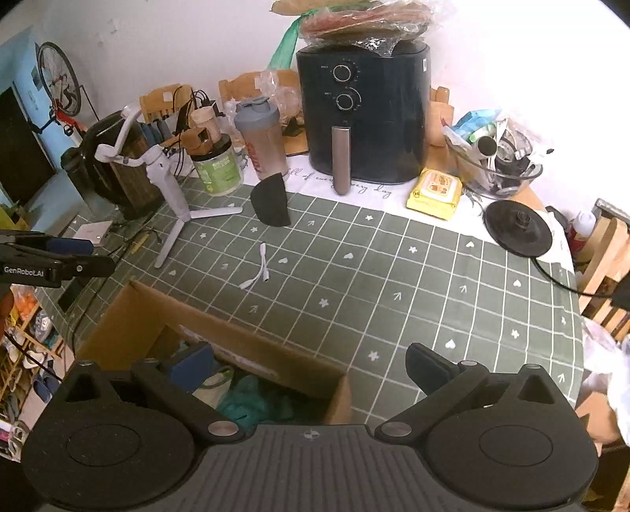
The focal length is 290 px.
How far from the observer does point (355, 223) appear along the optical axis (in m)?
0.527

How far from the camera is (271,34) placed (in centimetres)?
74.0

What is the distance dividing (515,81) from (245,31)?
87.1cm

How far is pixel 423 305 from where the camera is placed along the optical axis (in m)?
0.406

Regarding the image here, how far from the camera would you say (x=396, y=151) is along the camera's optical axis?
20.14 inches

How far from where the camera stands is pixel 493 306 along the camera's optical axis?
1.260ft

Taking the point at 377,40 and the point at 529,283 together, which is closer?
the point at 377,40

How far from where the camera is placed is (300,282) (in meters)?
0.463

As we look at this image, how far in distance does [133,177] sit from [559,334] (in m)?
0.910

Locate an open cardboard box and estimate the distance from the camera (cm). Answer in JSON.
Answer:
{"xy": [221, 335], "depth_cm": 25.8}

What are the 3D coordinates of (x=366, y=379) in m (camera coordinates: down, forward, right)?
(0.134, 0.355, 0.072)

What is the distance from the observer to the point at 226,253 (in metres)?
0.525

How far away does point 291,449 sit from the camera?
0.052 m

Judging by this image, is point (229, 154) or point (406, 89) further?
point (229, 154)

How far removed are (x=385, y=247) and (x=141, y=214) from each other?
22.98 inches

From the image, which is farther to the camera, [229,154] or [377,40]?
[229,154]

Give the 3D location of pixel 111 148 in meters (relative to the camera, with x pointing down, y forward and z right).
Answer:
(-0.219, 0.396, -0.346)

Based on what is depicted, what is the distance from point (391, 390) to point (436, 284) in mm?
179
